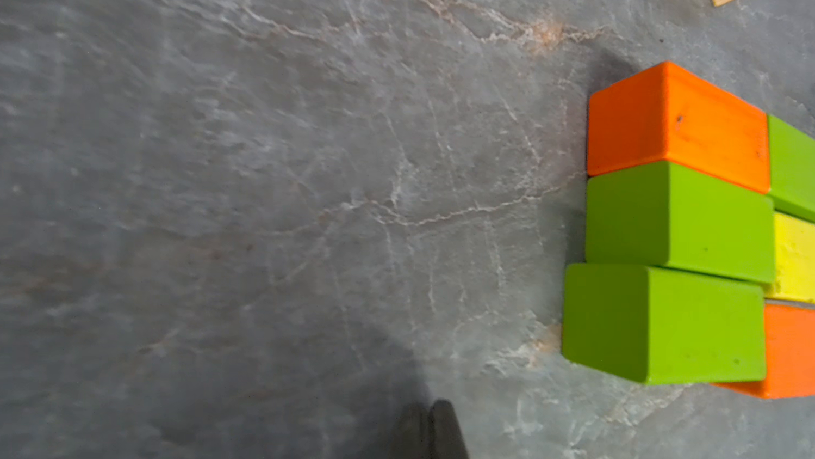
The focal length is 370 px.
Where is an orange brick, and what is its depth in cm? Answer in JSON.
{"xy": [660, 115], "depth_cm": 11.1}
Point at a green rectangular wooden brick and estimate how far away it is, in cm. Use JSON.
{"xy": [805, 194], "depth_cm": 14.2}
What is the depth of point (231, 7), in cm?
8.9
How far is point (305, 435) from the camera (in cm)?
8.7
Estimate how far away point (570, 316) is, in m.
0.121
